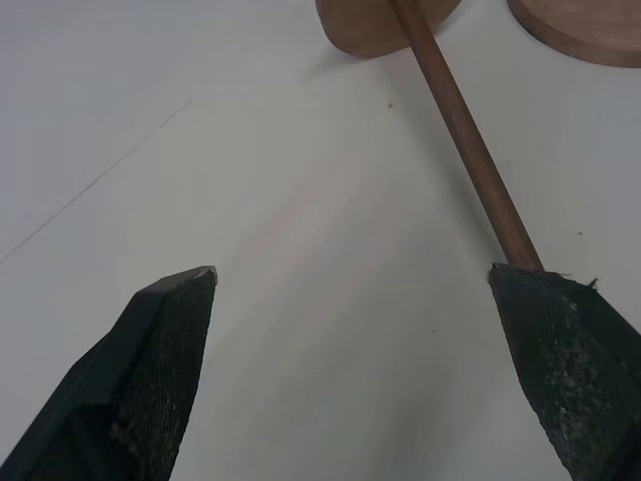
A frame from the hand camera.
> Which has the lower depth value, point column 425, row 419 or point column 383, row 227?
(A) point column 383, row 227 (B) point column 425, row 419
(B) point column 425, row 419
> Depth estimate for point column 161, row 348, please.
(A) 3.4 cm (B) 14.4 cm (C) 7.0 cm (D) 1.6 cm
(C) 7.0 cm
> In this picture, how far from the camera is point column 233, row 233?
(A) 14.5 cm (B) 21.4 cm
(B) 21.4 cm
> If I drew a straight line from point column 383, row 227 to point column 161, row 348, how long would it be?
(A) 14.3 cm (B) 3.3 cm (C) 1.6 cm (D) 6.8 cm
(A) 14.3 cm
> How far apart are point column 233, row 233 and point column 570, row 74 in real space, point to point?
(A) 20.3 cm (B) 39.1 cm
(A) 20.3 cm
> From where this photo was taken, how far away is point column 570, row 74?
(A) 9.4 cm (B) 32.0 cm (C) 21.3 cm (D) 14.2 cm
(C) 21.3 cm
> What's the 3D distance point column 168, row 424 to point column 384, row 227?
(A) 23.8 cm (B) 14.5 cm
(B) 14.5 cm
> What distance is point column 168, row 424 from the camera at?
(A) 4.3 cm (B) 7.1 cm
(B) 7.1 cm
